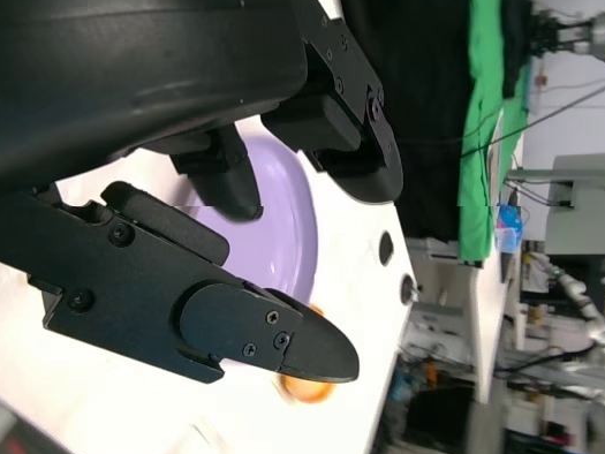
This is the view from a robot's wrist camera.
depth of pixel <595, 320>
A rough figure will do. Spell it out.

two thousand one hundred sixty-four millimetres

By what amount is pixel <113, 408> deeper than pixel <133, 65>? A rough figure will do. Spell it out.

two hundred sixty-six millimetres

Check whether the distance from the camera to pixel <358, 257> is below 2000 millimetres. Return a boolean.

true

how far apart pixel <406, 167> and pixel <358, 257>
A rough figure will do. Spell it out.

four hundred thirty millimetres

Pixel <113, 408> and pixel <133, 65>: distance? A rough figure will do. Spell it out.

three hundred twenty-four millimetres

